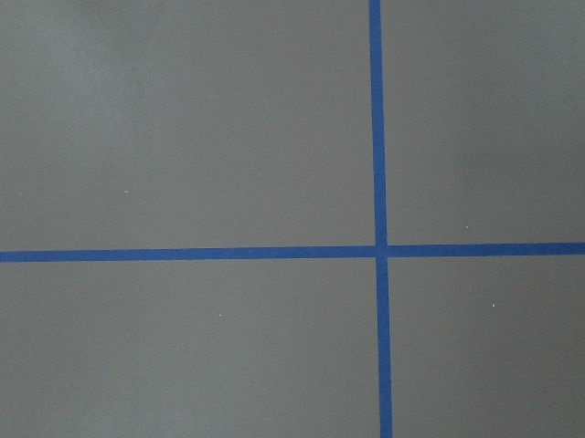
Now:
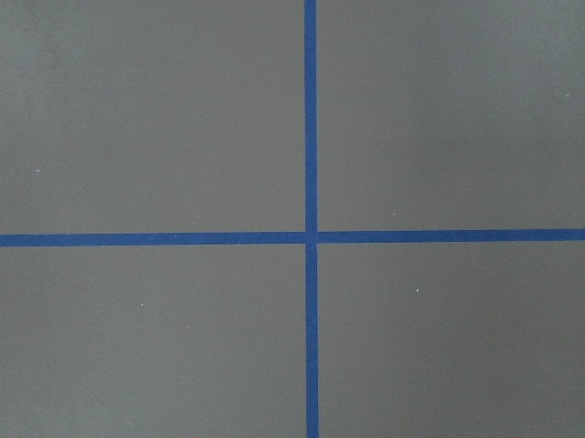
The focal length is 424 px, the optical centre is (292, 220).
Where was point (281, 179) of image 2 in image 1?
[350, 194]
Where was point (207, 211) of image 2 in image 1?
[280, 226]
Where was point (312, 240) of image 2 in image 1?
[382, 254]
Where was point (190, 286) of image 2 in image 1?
[265, 298]
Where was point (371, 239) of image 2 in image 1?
[442, 252]
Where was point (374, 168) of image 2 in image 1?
[444, 181]
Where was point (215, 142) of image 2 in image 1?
[286, 161]
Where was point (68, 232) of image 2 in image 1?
[153, 247]
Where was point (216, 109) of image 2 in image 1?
[287, 129]
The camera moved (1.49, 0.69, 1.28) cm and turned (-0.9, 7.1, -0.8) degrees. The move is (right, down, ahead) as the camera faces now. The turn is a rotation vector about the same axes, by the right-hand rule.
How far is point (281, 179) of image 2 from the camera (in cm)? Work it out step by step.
In image 1: (350, 194)
Lens distortion: small
Without the rotation = (350, 194) rotated by (0.9, -7.1, 0.8) degrees = (298, 188)
Shift in x = 298 − 281 = 17 px
Pixels from centre = 298 − 292 = 6 px
Depth = (focal length × move right − pixels from centre × move ahead) / shift = (424 × 1.49 − 6 × 1.28) / 17 = (631.76 − 7.68) / 17 = 624.08 / 17 = 36.7 cm
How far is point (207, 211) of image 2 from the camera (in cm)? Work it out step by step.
In image 1: (280, 226)
Lens distortion: small
Without the rotation = (280, 226) rotated by (0.9, -7.1, 0.8) degrees = (227, 219)
Shift in x = 227 − 207 = 20 px
Pixels from centre = 227 − 292 = -65 px
Depth = (focal length × move right − pixels from centre × move ahead) / shift = (424 × 1.49 − (-65) × 1.28) / 20 = (631.76 − (-83.2)) / 20 = 714.96 / 20 = 35.7 cm
